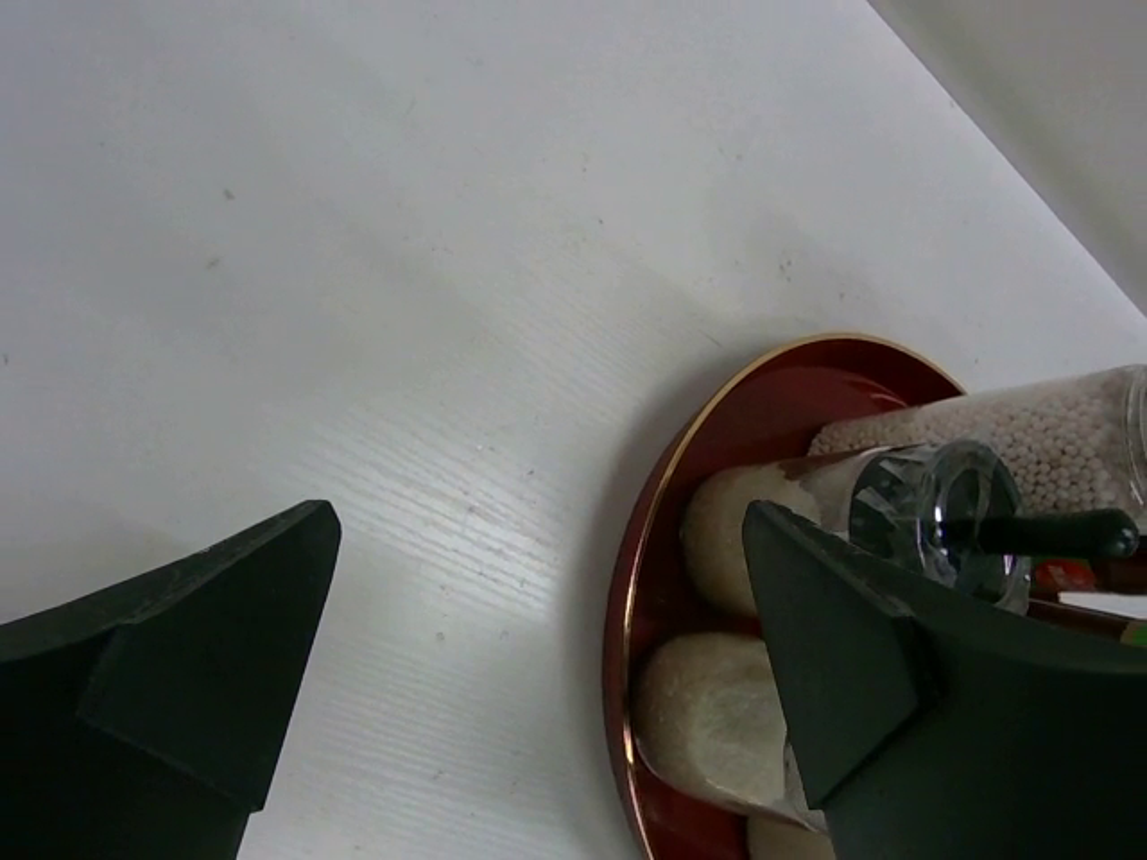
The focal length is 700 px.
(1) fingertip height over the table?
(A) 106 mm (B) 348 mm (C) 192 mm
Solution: A
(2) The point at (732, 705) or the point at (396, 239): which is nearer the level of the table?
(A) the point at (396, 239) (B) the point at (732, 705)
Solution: A
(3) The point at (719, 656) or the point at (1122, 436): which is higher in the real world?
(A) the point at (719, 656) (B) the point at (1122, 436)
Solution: B
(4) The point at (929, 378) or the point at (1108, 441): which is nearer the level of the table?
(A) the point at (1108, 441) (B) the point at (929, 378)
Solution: B
